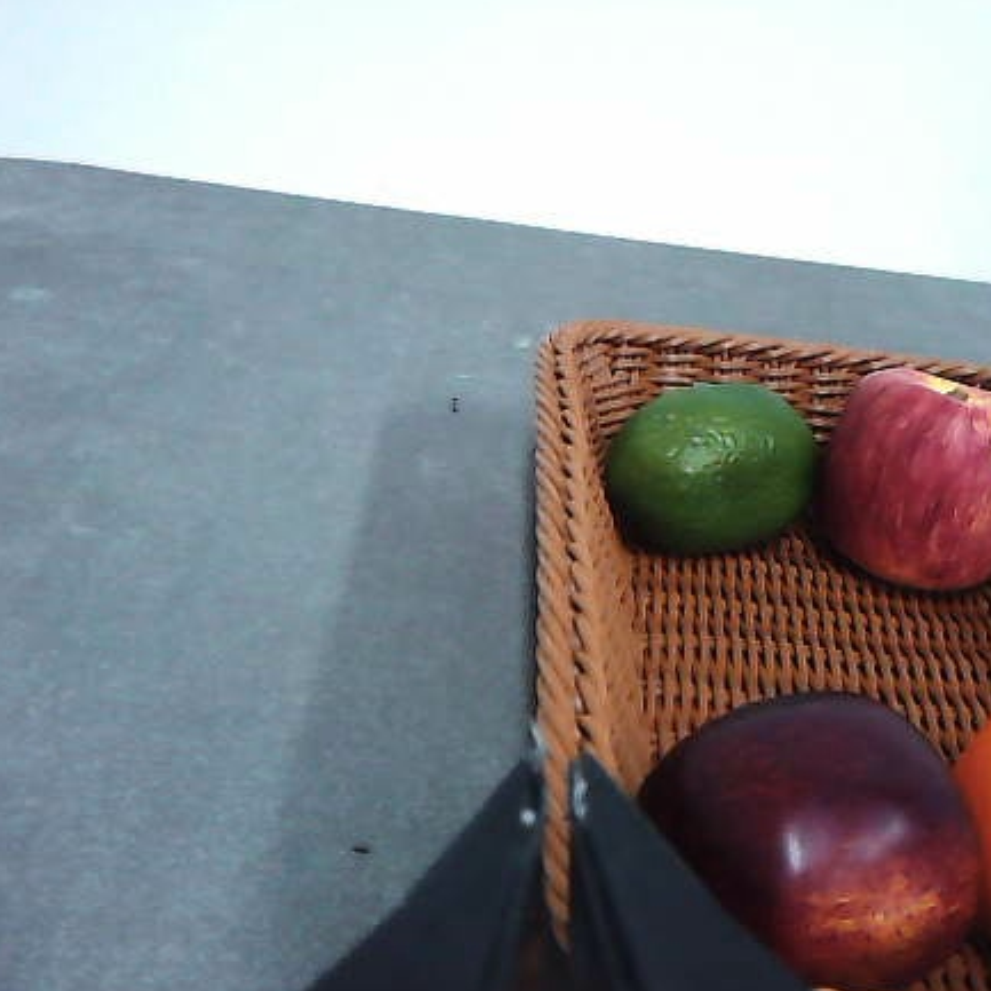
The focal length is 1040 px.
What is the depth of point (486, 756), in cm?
28.9
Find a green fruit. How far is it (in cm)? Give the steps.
Pixel: (712, 461)
Edges: (607, 468), (813, 468)
Size in the image = 813 − 607 = 206 px
Actual size ≈ 7.1 cm
Distance from the camera = focal length × actual size ÷ size in the image = 1040 × 7.1 ÷ 206 = 35.8 cm
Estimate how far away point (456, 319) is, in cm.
55.0
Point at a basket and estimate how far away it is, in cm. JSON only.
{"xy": [653, 641], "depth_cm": 32.0}
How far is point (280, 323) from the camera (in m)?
0.52
